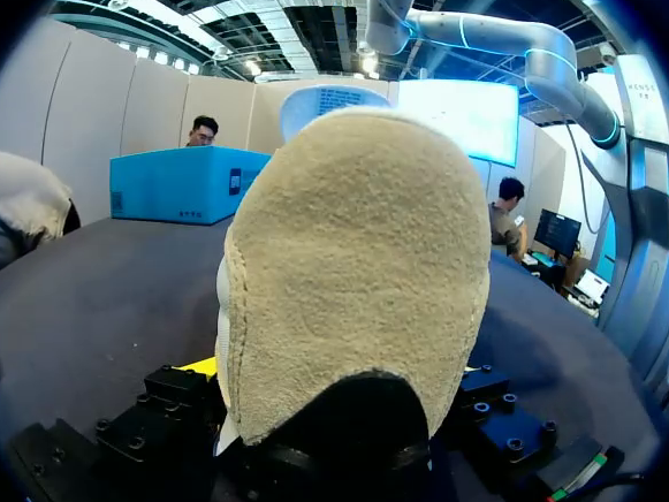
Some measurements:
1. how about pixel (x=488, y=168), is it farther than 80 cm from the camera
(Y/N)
Y
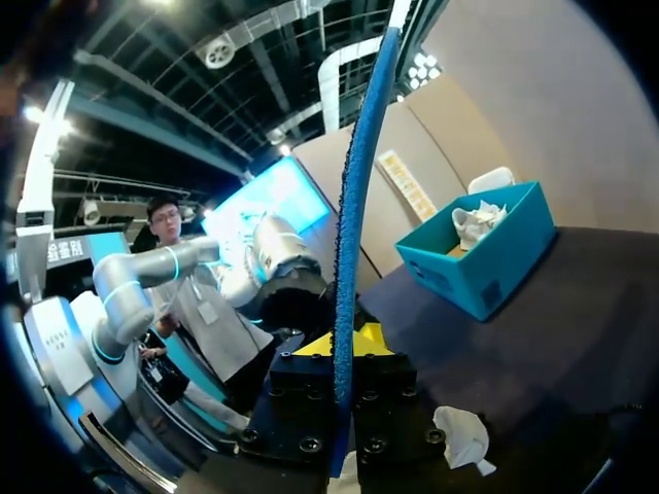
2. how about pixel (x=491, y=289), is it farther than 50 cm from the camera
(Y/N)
N
